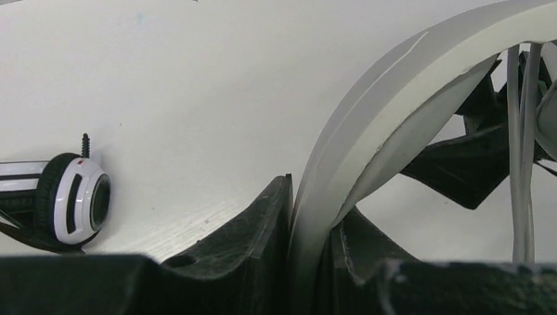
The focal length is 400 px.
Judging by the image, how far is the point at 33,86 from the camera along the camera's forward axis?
56.8cm

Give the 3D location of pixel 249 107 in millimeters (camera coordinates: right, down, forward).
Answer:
(-42, -75, 600)

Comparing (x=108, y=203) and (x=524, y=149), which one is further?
(x=108, y=203)

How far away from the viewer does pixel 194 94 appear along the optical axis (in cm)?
59.5

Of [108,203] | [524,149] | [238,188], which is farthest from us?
[238,188]

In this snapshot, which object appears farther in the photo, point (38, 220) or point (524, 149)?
point (38, 220)

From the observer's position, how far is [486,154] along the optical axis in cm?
29.4

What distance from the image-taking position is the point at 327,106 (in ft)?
2.026

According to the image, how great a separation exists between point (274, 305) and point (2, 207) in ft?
1.435

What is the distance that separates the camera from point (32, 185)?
0.443m

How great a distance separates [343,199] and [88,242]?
0.496 m

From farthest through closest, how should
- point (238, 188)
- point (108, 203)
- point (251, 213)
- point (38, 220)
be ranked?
point (238, 188)
point (108, 203)
point (38, 220)
point (251, 213)

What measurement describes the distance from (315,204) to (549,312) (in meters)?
0.068

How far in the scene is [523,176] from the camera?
16.0 cm

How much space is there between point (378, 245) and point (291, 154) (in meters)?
0.507

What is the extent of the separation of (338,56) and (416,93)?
57.8 cm

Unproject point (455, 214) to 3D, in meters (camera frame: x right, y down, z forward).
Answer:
(0.273, 0.089, 0.598)

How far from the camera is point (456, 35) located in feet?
0.294

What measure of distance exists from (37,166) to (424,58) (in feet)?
1.535

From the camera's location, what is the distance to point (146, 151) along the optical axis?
22.22 inches

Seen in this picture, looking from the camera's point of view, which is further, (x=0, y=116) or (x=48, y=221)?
(x=0, y=116)

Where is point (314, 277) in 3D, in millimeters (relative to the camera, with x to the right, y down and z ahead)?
(9, 29, 99)

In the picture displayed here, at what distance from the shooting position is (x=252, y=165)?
0.578 m
